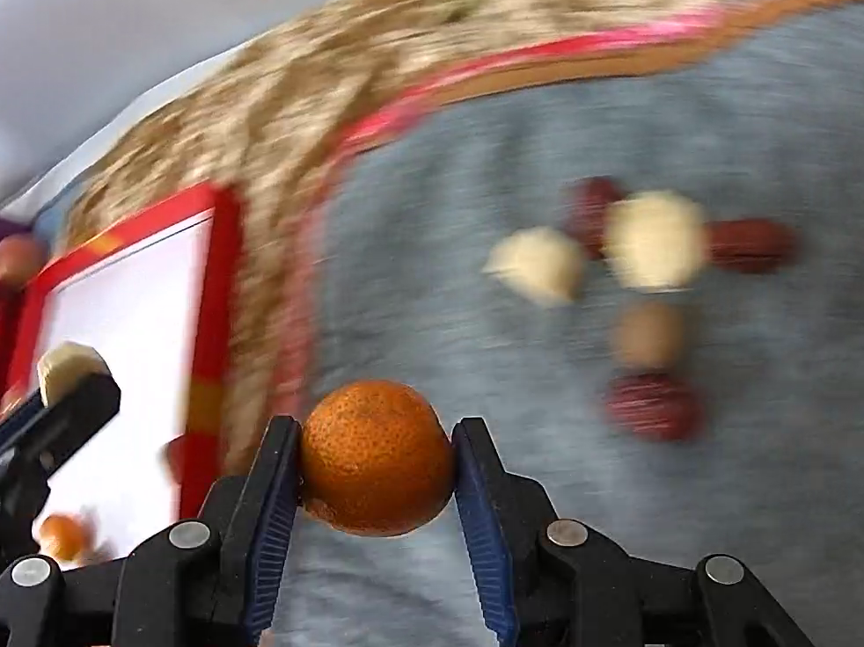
To tow the small brown round fruit seen at <649, 337> toward the nearer side edge of the picture, do you pull it left? Answer in JSON.
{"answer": "no"}
Measuring horizontal pixel position from the image's left edge, is the small brown round fruit seen at <649, 337> nearer to that edge than the orange seen at <376, 451>? Answer in JSON.
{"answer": "no"}
